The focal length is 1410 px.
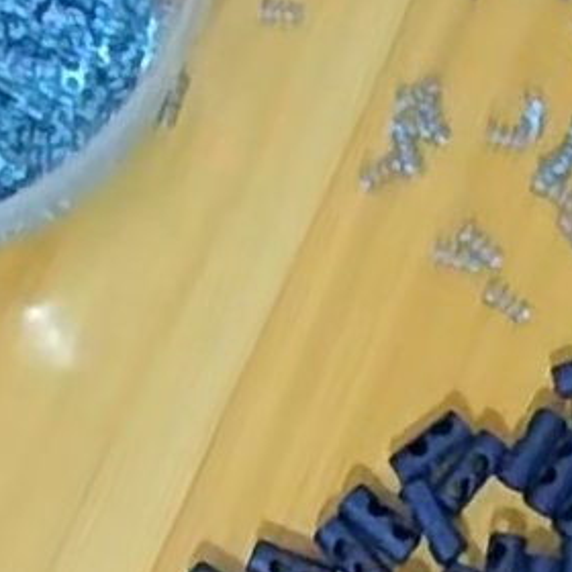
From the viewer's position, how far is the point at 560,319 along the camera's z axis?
0.309m

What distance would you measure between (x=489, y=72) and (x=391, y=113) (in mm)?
25

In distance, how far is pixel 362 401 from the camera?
31.0 cm

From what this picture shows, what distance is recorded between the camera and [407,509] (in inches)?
11.59

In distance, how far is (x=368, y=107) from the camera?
330 millimetres

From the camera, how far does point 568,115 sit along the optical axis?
325 millimetres

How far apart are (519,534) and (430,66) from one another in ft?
0.366

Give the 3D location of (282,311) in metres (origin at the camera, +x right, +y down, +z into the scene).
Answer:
(-0.001, 0.006, 0.323)

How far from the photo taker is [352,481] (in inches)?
11.90

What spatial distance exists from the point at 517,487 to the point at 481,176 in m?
0.074

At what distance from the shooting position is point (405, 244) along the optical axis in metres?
0.319

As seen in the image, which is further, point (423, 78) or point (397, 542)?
point (423, 78)

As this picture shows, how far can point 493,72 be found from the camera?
33.0 centimetres

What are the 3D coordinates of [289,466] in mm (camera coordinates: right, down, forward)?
(1, 40, 307)

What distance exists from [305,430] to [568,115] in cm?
9.5

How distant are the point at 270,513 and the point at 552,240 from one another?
0.088 meters

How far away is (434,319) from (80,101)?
9.1 cm

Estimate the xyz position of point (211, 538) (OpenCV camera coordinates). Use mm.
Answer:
(-16, 54, 302)

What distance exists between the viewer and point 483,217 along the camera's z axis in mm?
319
